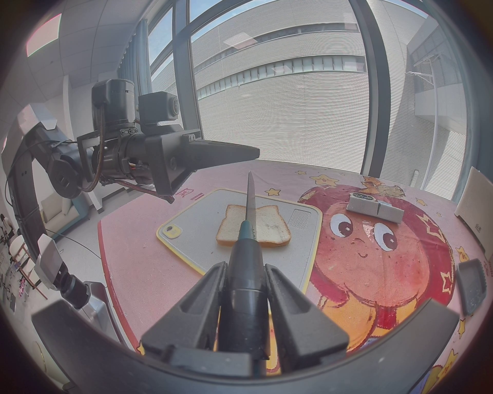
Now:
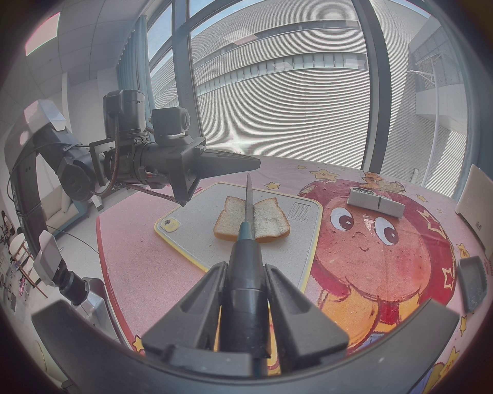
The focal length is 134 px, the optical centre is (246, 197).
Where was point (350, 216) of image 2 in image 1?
[350, 222]
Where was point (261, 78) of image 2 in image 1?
[261, 82]
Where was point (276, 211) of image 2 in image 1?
[277, 218]
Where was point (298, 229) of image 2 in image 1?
[298, 236]
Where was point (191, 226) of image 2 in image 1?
[193, 233]
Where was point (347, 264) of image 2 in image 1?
[345, 270]
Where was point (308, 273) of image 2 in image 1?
[307, 280]
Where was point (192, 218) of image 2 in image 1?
[194, 224]
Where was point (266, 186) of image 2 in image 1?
[266, 192]
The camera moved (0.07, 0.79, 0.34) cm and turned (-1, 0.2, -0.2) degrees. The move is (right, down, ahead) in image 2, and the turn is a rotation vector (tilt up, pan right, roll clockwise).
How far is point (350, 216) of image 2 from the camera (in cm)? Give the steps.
Same point in image 1: (350, 222)
Lens distortion: too large to triangulate
Depth by eye ≈ 19.4 cm
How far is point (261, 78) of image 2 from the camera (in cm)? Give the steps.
Same point in image 1: (261, 82)
Lens distortion: too large to triangulate
Depth by eye ≈ 69.0 cm
